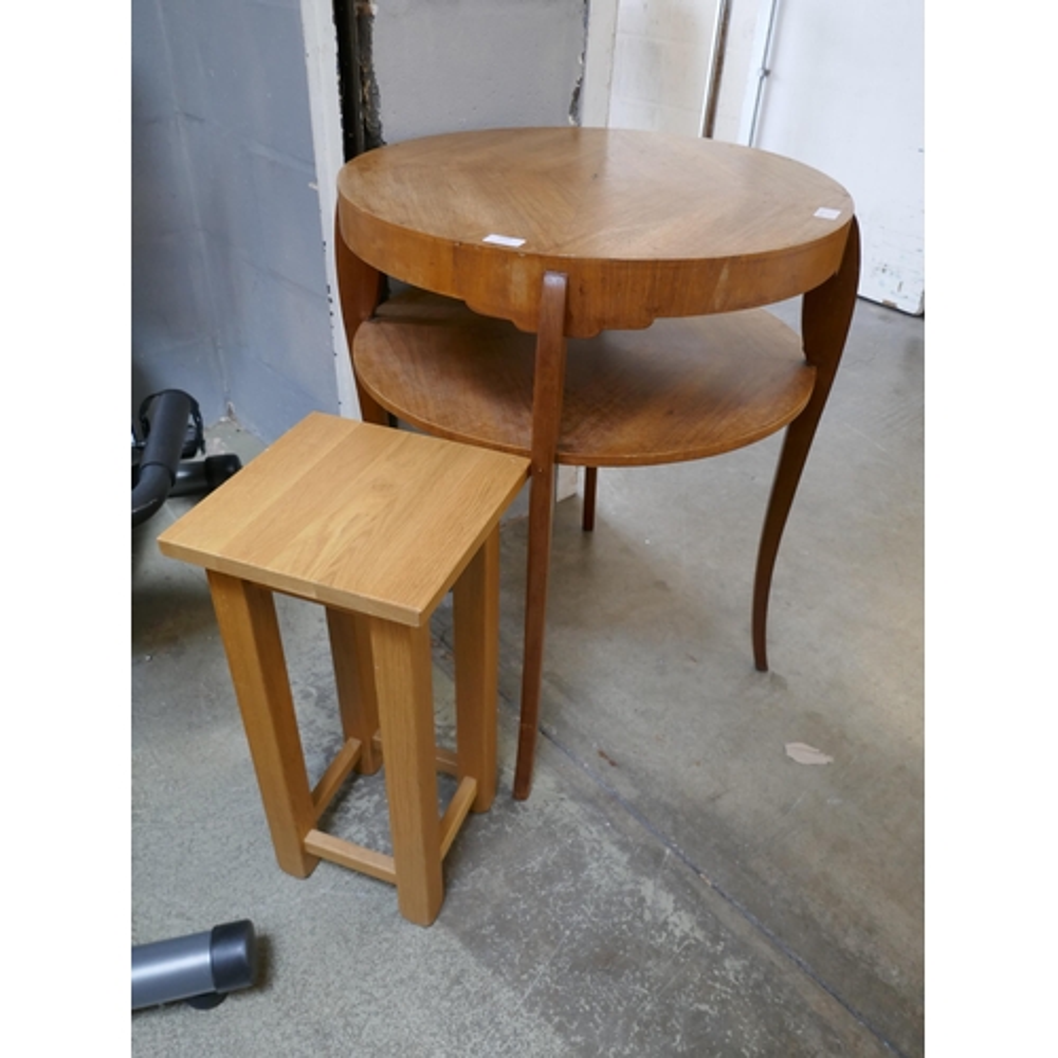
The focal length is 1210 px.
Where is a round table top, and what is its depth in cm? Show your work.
Pixel: (593, 221)
Edge pixels: (339, 212), (847, 233)
Size in the image = sqrt((847 - 339)^2 + (233 - 212)^2) = 508 px
Actual size ≈ 57.7 cm
Distance from the camera = focal length * actual size / size in the image = 1210 * 57.7 / 508 = 137.4 cm
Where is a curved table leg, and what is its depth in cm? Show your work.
Pixel: (540, 515)
Edge pixels: (523, 798), (553, 274)
Size in the image = sqrt((553 - 523)^2 + (798 - 274)^2) = 525 px
Actual size ≈ 59.3 cm
Distance from the camera = focal length * actual size / size in the image = 1210 * 59.3 / 525 = 136.7 cm
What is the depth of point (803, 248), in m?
1.319
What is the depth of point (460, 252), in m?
1.302
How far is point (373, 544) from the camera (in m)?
1.250
